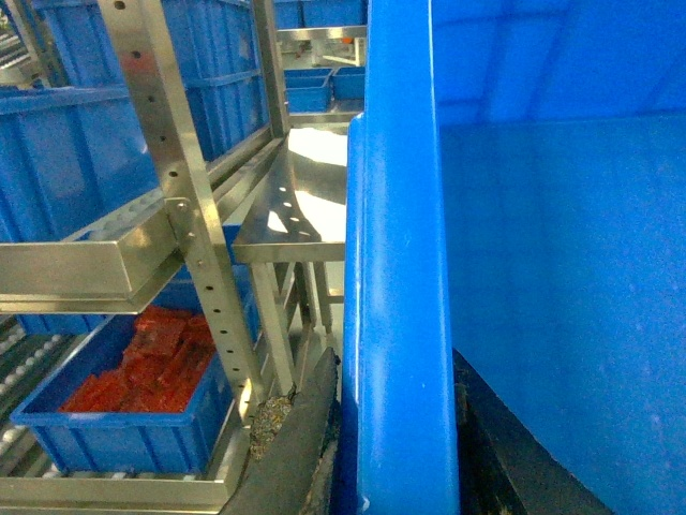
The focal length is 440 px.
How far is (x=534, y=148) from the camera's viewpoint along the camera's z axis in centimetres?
26.8

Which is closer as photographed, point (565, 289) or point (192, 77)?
point (565, 289)

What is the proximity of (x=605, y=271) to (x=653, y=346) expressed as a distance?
0.146 ft

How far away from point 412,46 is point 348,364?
70 mm

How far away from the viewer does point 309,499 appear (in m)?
0.062

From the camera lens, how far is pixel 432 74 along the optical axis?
0.313 ft

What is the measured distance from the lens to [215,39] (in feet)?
3.081

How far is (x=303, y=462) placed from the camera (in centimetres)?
6.7

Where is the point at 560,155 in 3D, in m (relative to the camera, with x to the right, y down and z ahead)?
(0.125, -0.069, 0.265)

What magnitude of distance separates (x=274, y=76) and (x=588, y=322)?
45.28 inches

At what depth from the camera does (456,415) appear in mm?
76

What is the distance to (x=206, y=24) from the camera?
0.885 meters

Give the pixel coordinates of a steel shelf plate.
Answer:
(291,215)

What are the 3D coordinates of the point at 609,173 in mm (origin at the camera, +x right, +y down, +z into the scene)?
(152, -56, 258)

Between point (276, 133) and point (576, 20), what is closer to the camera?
point (576, 20)

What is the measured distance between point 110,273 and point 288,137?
2.599ft

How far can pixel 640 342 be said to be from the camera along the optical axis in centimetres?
22.6

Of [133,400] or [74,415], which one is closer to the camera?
[74,415]
